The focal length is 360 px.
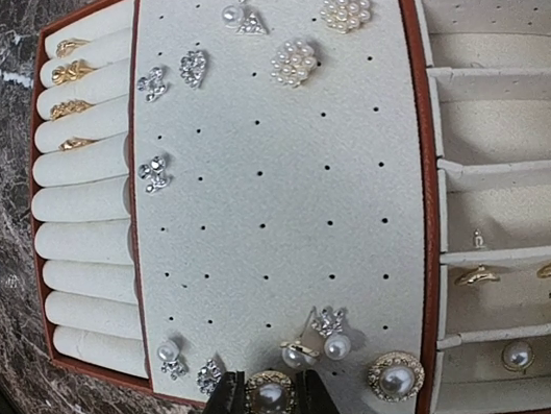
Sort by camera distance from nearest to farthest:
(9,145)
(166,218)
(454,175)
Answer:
(454,175) < (166,218) < (9,145)

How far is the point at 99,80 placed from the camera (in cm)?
11.8

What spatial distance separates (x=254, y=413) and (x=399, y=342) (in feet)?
0.145

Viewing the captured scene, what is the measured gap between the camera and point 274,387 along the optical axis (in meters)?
0.086

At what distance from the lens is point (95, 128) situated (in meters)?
0.119

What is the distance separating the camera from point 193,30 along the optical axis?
0.103 meters

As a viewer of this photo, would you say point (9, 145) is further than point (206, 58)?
Yes

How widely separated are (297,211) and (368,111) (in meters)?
0.032

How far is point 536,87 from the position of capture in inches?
3.19

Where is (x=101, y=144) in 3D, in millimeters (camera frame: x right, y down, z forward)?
(-63, -22, 117)

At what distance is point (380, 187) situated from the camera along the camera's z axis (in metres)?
0.088

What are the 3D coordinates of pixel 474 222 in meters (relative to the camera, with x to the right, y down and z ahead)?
(0.061, 0.005, 0.099)

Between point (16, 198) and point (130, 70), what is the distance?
0.119 m

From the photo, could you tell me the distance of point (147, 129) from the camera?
0.356 feet

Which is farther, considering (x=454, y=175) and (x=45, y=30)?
(x=45, y=30)

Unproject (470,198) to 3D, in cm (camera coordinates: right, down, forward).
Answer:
(6.0, -0.2, 9.9)

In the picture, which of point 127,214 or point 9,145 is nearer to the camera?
point 127,214

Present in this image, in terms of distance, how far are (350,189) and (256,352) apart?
5.4cm

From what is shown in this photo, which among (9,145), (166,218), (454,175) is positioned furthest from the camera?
(9,145)

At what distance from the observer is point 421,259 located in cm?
8.6

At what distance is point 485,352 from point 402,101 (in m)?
0.084

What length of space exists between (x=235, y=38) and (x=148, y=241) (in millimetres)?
69

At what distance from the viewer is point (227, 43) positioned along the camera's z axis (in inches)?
3.93
